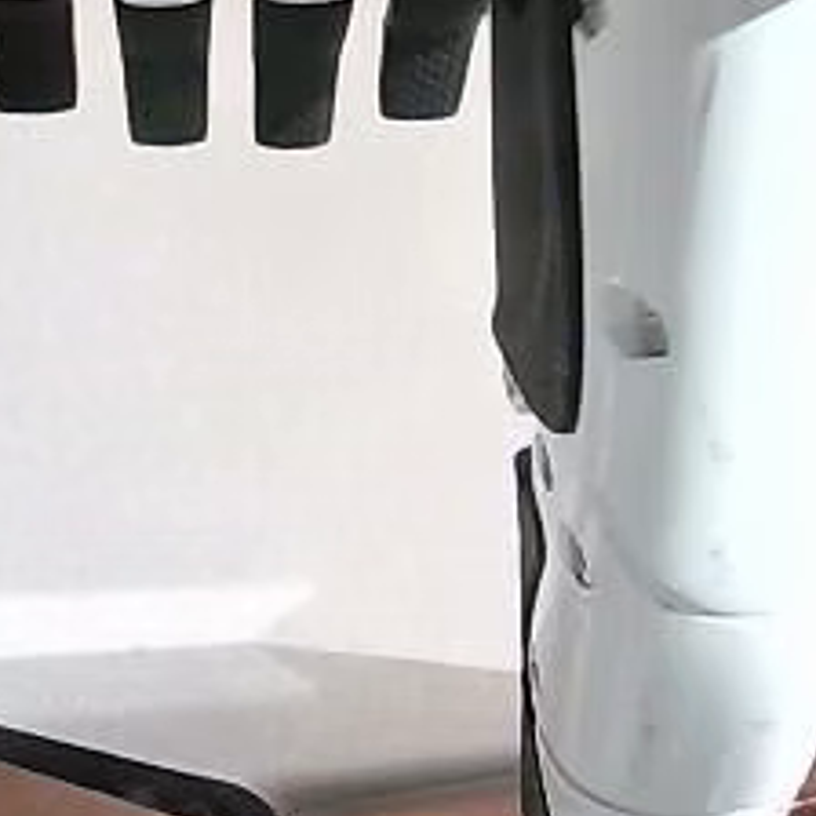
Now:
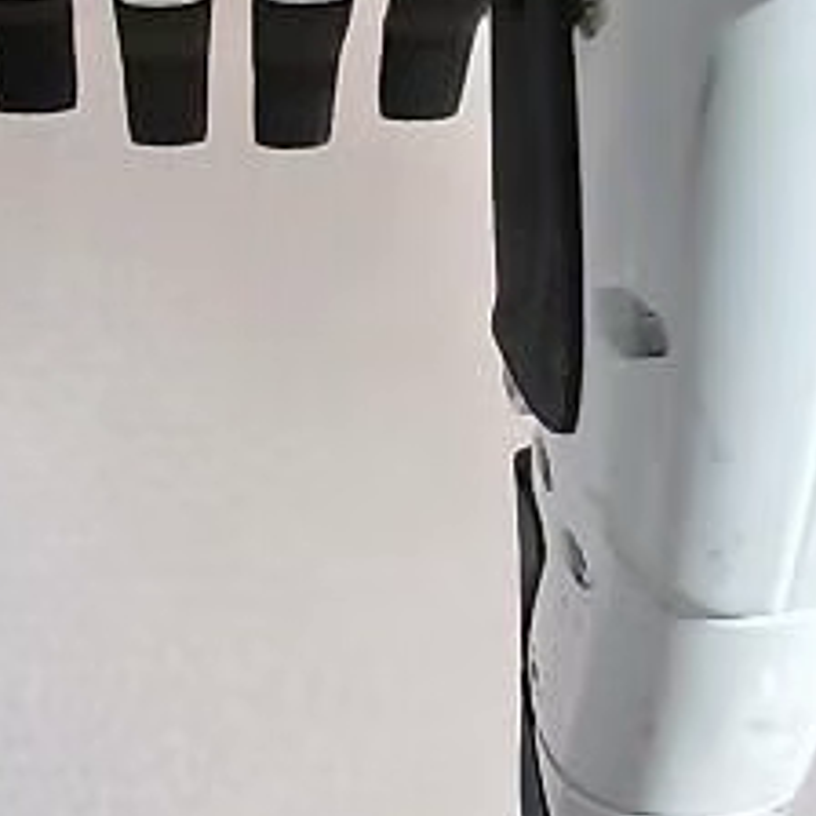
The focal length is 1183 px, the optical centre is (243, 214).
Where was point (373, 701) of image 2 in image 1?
[481, 321]
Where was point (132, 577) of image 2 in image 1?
[228, 256]
